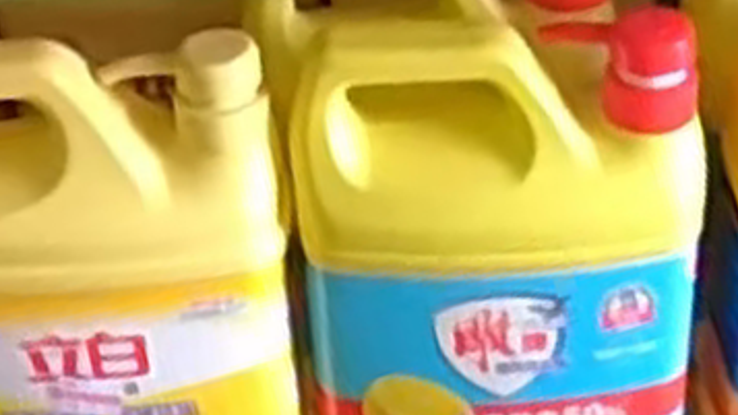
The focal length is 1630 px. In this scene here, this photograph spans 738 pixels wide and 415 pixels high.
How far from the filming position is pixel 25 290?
1.895 feet

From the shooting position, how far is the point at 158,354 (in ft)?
1.956

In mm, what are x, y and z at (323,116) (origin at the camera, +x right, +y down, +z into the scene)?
(-15, -31, 560)

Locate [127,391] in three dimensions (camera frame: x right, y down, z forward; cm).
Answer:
(-8.8, 6.7, 60.3)

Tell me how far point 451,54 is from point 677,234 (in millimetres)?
105

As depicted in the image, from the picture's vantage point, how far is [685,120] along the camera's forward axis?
0.569 meters

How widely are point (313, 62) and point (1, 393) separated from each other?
0.169m

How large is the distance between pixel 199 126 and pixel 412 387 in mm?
130

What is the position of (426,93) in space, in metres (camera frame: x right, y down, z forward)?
(0.022, -0.043, 0.614)

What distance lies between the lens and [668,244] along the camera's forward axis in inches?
22.64

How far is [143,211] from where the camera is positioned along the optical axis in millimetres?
568

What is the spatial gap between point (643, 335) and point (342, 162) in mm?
135

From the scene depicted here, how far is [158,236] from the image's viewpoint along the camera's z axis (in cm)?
56.8

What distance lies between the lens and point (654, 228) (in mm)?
573

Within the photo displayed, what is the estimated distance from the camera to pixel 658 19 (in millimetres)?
559

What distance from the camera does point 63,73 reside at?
561 millimetres

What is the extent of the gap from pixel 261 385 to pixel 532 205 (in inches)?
4.97

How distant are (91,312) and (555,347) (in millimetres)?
167
